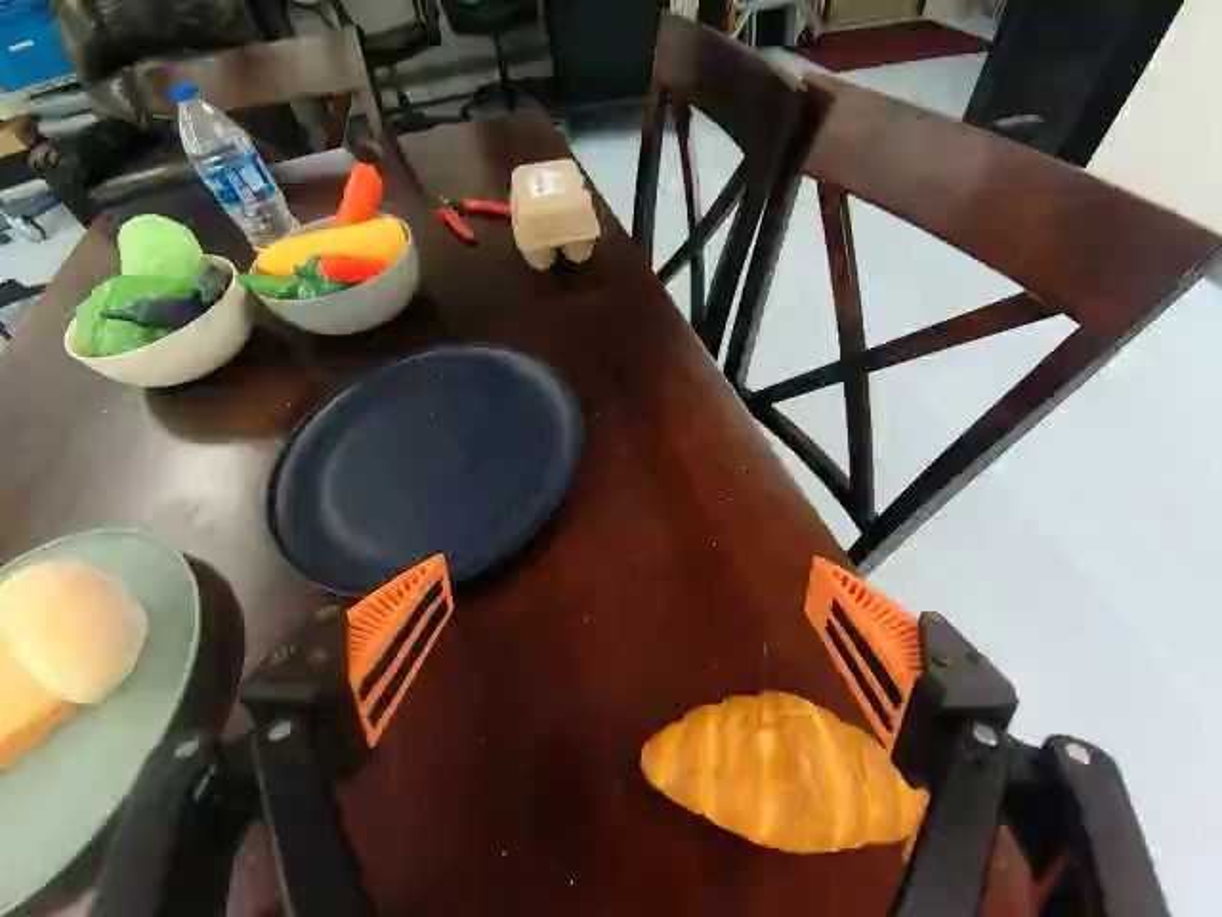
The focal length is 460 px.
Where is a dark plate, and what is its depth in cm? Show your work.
Position in the image: (422, 465)
Edge pixels: (284, 553), (570, 390)
Size in the image = √((570 − 284)² + (553 − 390)²) = 329 px
Physical size ≈ 24.5 cm
Distance = focal length × physical size / size in the image = 460 × 24.5 / 329 = 34.3 cm
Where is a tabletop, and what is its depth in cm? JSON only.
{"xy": [650, 572], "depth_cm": 31.6}
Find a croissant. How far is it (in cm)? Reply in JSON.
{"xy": [779, 774], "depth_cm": 21.0}
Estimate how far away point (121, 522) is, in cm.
36.5
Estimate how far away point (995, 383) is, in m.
1.300
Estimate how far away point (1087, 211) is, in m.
0.316
